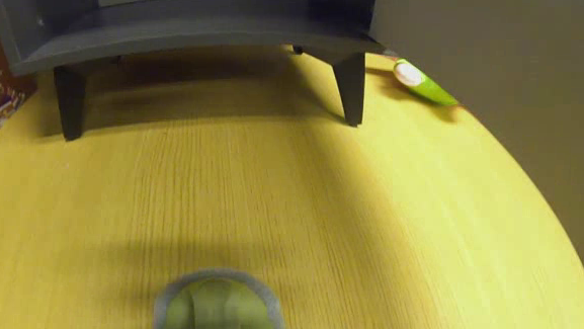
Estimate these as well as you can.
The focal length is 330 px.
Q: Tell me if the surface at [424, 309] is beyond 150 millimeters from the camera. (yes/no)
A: yes
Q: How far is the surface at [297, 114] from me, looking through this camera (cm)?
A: 40.0 centimeters
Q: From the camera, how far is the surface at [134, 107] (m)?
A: 0.378 meters
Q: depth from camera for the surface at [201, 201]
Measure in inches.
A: 10.8 inches
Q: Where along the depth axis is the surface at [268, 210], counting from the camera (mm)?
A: 278 millimeters
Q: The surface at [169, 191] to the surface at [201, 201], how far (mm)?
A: 32 millimeters
